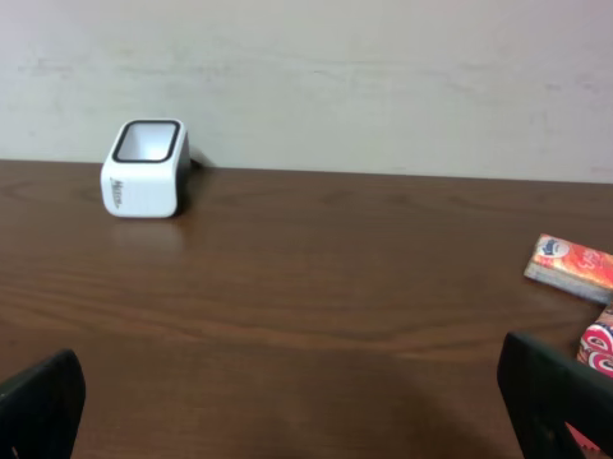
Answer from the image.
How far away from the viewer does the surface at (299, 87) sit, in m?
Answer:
0.54 m
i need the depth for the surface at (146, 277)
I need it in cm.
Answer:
39 cm
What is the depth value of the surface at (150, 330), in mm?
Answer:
330 mm
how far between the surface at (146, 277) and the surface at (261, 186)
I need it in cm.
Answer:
22 cm
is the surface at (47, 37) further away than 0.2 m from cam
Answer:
yes
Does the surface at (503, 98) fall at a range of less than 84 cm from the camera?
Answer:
yes
